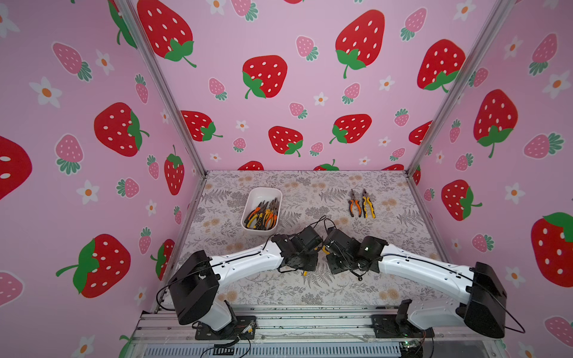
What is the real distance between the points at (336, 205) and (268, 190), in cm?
34.4
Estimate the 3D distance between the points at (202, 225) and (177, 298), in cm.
60.8
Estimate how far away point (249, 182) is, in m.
1.188
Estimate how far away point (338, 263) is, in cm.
69.3
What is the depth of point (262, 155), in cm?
118.5
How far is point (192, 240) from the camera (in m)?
0.968
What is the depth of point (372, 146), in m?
1.154
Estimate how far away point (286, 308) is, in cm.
82.1
